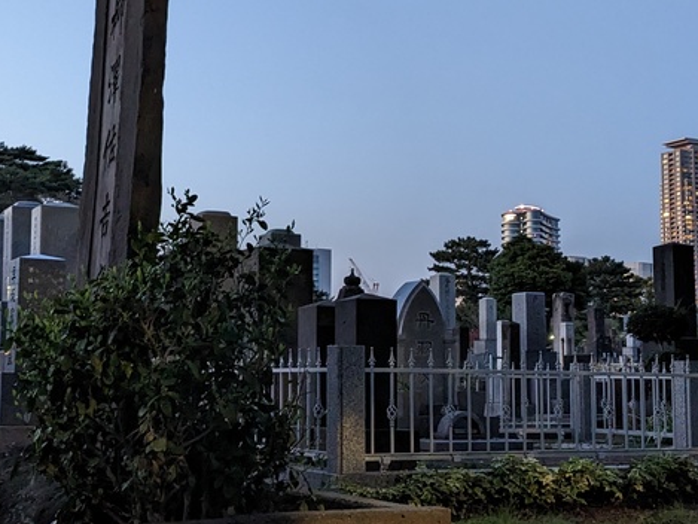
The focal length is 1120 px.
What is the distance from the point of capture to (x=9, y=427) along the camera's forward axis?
43.0ft

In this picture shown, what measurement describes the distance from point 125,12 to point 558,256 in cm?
3840

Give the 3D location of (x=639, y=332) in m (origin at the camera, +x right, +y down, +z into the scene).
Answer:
(4.76, 1.16, 18.64)

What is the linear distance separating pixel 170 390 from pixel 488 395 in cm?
619

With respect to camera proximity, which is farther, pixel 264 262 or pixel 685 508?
pixel 685 508

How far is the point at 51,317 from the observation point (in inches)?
238

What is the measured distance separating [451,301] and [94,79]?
629 inches

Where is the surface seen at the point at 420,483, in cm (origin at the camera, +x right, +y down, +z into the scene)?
(49, 152, 778)

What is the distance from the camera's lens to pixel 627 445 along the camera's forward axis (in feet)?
35.0

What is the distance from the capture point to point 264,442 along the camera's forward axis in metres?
6.12

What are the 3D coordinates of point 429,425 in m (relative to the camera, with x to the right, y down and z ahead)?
(0.76, 1.56, 10.80)

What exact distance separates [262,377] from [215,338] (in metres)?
0.40

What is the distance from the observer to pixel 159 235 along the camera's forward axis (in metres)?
6.03

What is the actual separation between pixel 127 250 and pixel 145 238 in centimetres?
117

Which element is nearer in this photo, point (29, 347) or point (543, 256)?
point (29, 347)

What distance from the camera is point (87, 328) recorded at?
5.70 metres

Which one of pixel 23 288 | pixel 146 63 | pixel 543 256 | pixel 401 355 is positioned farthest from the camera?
pixel 543 256

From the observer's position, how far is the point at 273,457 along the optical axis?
5.93 meters

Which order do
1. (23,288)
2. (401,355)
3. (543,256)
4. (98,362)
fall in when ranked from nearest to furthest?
(98,362)
(401,355)
(23,288)
(543,256)

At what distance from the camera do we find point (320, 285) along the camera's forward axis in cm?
2715

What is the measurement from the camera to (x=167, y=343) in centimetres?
567

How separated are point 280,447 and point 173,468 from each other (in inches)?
26.1
